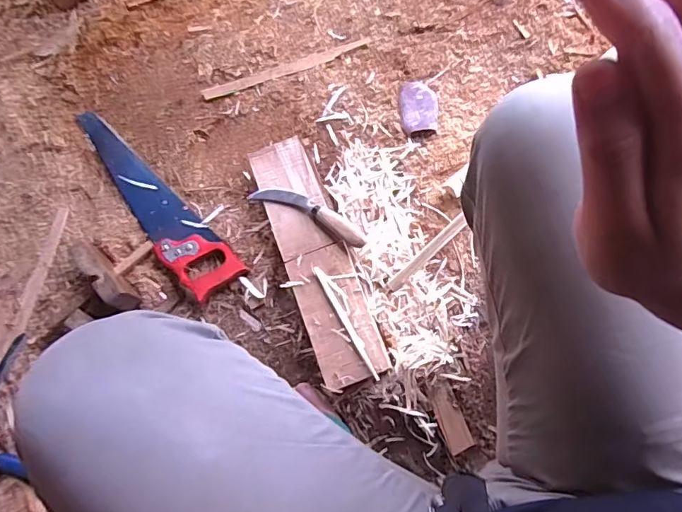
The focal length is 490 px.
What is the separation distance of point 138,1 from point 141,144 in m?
0.283

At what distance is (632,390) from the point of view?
0.344 m

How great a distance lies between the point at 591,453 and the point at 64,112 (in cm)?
101.6

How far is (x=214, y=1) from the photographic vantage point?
97.4 centimetres

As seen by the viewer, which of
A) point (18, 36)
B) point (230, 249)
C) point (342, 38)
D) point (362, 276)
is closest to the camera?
point (362, 276)

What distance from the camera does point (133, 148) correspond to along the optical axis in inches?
36.55

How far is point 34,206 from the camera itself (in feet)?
3.080

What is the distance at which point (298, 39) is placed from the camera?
933 millimetres

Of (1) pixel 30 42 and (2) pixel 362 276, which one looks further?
(1) pixel 30 42

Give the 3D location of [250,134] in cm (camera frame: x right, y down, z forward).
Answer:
(-15.2, -21.4, 89.9)

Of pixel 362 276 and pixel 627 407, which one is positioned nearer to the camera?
pixel 627 407

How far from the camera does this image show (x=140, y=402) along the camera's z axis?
1.155 feet

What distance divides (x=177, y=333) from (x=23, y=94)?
83.6cm

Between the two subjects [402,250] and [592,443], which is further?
[402,250]

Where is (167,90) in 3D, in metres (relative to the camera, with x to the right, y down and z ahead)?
(-0.306, -0.303, 0.956)

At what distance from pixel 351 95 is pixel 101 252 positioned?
0.493 meters

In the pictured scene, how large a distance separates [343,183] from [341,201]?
35 mm

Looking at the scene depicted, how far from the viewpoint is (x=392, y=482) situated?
440mm

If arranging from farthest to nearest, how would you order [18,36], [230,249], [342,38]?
[18,36] → [342,38] → [230,249]

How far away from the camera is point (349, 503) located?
0.396 metres

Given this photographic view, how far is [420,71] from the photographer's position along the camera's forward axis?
864 mm

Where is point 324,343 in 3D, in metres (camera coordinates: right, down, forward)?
(-0.020, 0.128, 0.734)

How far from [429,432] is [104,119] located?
2.575ft
